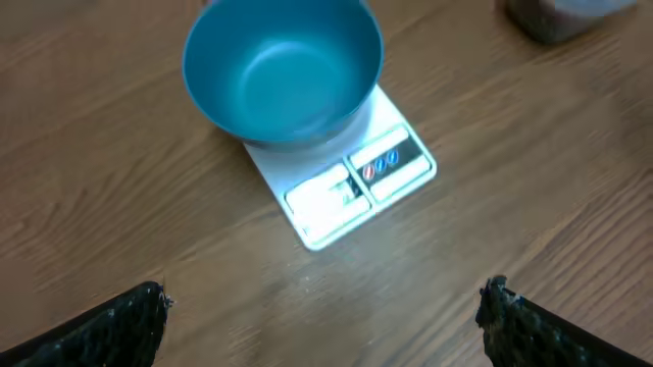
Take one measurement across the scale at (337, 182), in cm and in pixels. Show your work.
Actual span ≈ 15.3 cm
Edges: (277, 200), (407, 122)
Span in the image = √((407 − 277)² + (200 − 122)²) = 152 px
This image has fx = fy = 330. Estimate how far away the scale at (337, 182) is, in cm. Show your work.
Depth = focal length × actual span / span in the image = 330 × 15.3 / 152 = 33.2 cm
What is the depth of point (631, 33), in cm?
38.7
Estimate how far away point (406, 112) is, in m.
0.366
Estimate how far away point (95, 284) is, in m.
0.321
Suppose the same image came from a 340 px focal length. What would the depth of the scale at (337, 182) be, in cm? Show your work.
Depth = focal length × actual span / span in the image = 340 × 15.3 / 152 = 34.2 cm
